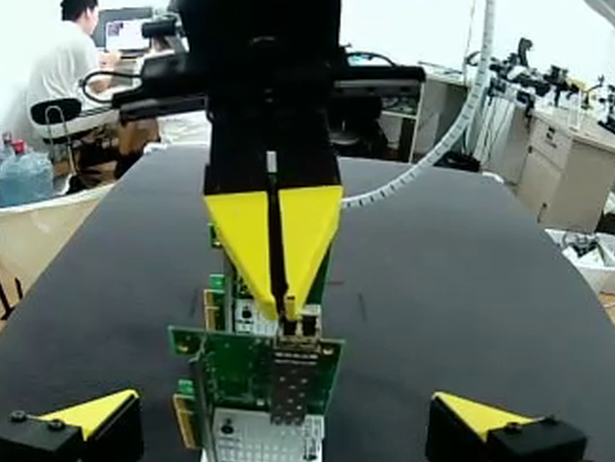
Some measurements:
[request] Where along the depth axis is the spot at 212,16, counting from the camera?
[reply] 0.15 meters, roughly.
[request] Is the spot at 65,283 out past 0.65 meters from the camera?
[reply] No.
[request] camera to the spot at 479,38 distance pls
[reply] Looks like 2.62 meters.
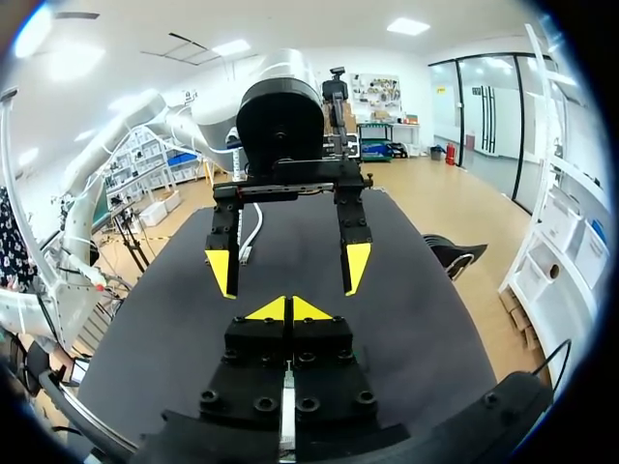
[request] Where along the depth axis is the spot at 383,92, counting from the camera?
[reply] 3.27 meters, roughly.
[request] Is the spot at 192,72 out past 2 meters from the camera?
[reply] Yes.
[request] camera to the spot at 316,332 distance pls
[reply] Looks like 0.07 meters.
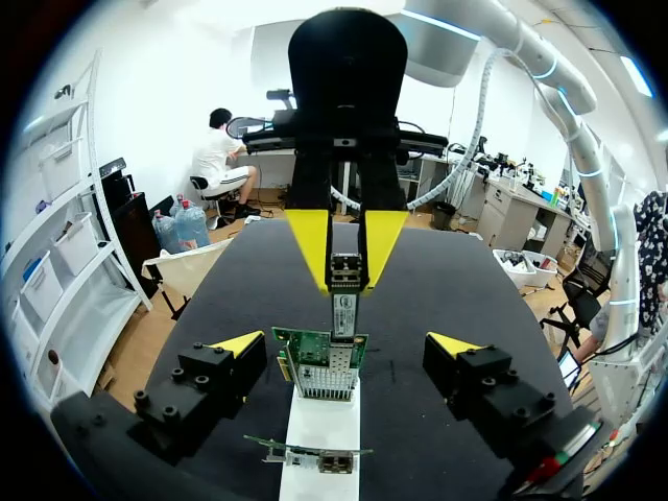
[request] Where along the depth axis is the spot at 301,379, counting from the camera?
[reply] 0.17 meters, roughly.
[request] Is the spot at 398,239 out past 0.9 meters from the camera?
[reply] No.
[request] camera to the spot at 275,330 distance pls
[reply] Looks like 0.14 meters.
